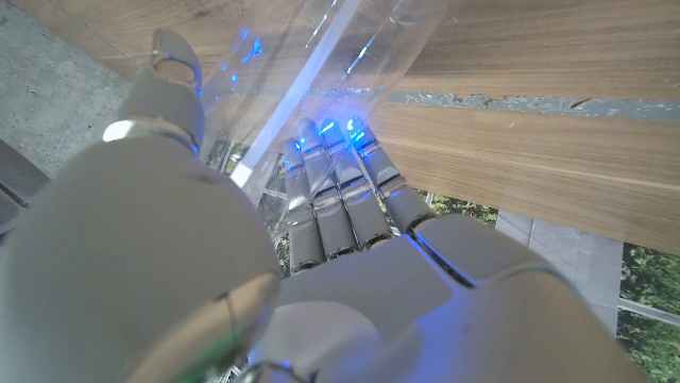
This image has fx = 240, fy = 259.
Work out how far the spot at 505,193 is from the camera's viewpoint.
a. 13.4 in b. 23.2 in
a. 13.4 in

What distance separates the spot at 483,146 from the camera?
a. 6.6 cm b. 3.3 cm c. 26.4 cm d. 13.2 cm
c. 26.4 cm

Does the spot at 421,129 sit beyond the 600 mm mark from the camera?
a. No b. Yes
a. No

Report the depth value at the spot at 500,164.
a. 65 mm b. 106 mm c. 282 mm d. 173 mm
c. 282 mm

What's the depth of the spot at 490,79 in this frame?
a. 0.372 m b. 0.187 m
b. 0.187 m

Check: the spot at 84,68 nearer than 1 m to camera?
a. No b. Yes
b. Yes

